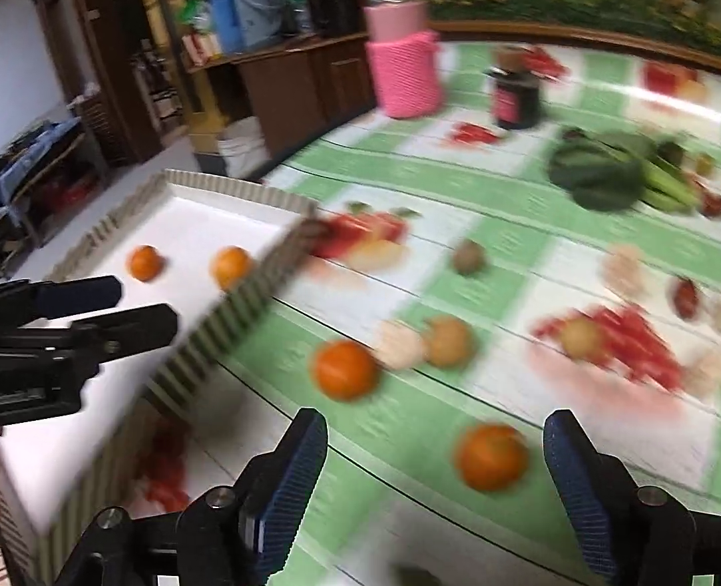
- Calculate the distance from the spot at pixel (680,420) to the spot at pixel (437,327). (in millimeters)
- 136 millimeters
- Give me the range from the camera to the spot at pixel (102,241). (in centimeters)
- 35.3 centimeters
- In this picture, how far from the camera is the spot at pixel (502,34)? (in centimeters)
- 99.0 centimeters
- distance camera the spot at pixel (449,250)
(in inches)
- 10.9 inches
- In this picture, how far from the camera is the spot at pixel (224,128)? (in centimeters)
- 197.9 centimeters
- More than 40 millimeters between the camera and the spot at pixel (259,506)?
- yes
